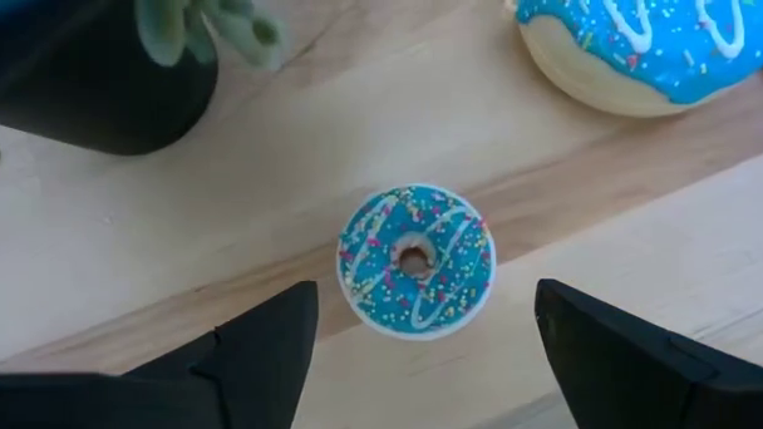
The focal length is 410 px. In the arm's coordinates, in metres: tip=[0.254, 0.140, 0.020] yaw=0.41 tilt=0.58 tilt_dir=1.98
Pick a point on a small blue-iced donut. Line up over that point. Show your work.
Small blue-iced donut: at (416, 261)
Going straight down, the gripper lands at: (425, 305)
Gap right in the image ≈ -0.003 m
Gap up in the image ≈ 0.014 m
Image right, in the arm's axes = (cos(yaw), sin(yaw)) = (cos(0.41), sin(0.41)) = (0.917, 0.399)
Image up, in the arm's axes = (-sin(yaw), cos(yaw)) = (-0.399, 0.917)
Move = gap right × image right + gap up × image up = -0.003 × (0.917, 0.399) + 0.014 × (-0.399, 0.917) = (-0.008, 0.012) m
Target = tip + move = (0.254, 0.140) + (-0.008, 0.012) = (0.246, 0.152) m
Length of the move = √((-0.008)² + 0.012²) = 0.014 m
Lined up to begin with (within 0.02 m)? 0.014 < 0.02, so yes
